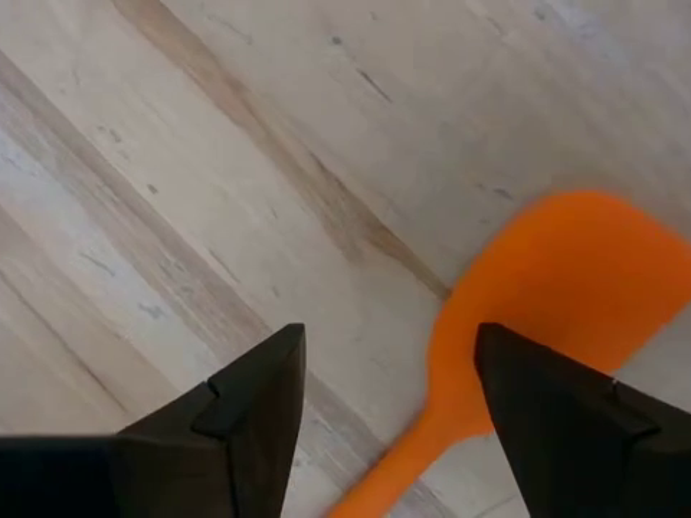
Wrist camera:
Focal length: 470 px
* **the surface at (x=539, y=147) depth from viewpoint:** 95 mm
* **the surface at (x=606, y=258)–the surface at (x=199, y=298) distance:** 102 mm
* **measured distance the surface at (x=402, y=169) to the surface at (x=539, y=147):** 29 mm
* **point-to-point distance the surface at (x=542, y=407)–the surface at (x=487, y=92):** 62 mm
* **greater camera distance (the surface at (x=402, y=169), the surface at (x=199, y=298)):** The surface at (x=199, y=298)
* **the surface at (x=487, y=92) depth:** 95 mm
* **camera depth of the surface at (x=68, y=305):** 149 mm
